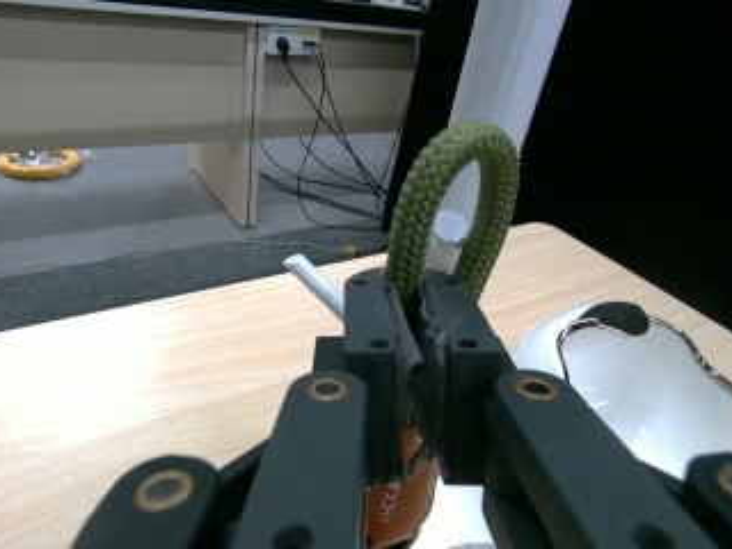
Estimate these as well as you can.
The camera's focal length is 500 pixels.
- Distance from camera: which is greater, pixel (605, 211) or the short side peg at (314, 284)?
- pixel (605, 211)
- Distance of pixel (335, 156) from the lens (feet)?
- about 6.9 feet
- For the log: distance between pixel (730, 518) and the short side peg at (314, 284) (feet)?
- about 0.5 feet
